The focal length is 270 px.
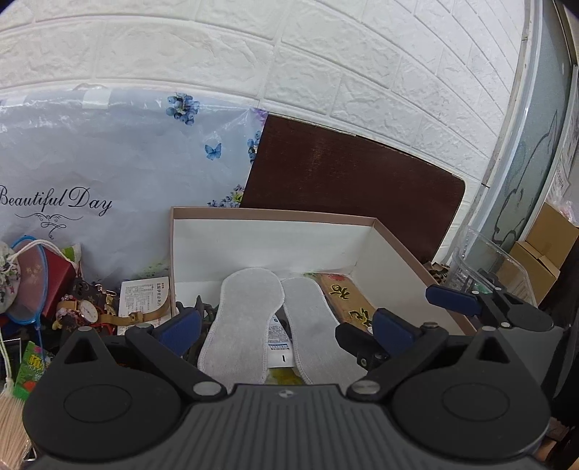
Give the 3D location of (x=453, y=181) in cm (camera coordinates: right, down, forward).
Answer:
(34.1, -13.0, 46.1)

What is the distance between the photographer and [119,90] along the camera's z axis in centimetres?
19.3

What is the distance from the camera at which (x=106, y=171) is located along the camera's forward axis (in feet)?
0.746

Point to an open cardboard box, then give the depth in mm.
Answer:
(393, 250), 367 mm

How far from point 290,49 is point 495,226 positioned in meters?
0.992

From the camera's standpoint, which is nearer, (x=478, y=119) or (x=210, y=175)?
(x=210, y=175)

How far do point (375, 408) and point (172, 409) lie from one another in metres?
0.046

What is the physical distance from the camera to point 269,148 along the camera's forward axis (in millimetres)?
292

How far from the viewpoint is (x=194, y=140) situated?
25.1cm

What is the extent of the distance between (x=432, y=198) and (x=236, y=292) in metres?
0.404

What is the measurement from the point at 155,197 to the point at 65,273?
13.5 cm

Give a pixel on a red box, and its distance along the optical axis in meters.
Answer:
[54, 278], 0.200 meters

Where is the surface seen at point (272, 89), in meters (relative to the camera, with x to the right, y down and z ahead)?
(-0.016, -0.185, 0.283)

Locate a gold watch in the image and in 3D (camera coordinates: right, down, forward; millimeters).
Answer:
(89,311), at (-204, 69, 219)

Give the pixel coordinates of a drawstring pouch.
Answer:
[5,282]

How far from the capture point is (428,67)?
0.339 meters

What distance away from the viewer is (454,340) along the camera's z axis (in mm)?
81

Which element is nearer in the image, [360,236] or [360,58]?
[360,58]

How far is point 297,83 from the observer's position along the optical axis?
28.9 cm

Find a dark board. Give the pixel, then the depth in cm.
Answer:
[347, 181], 36.2 cm

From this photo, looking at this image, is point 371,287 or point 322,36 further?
point 371,287

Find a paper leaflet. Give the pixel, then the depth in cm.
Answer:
[143,300], 28.0 cm

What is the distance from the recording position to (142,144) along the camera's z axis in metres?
0.230
